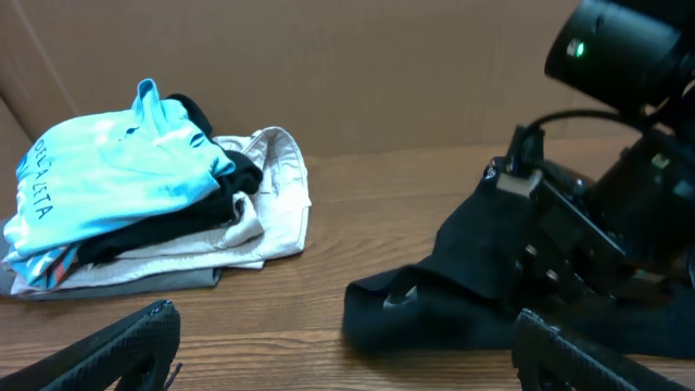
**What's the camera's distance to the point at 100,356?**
6.6 centimeters

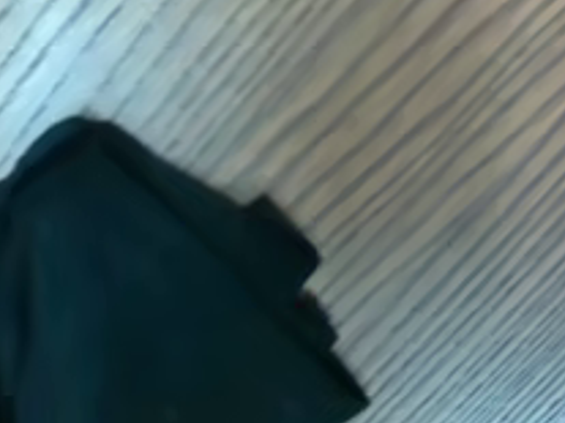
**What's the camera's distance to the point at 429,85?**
29.6 centimeters

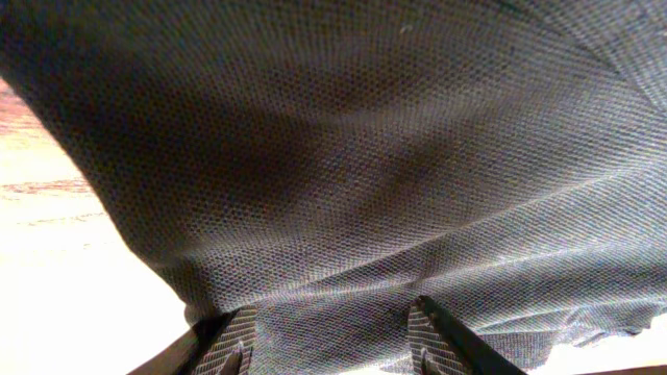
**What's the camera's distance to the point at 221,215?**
6.0 centimeters

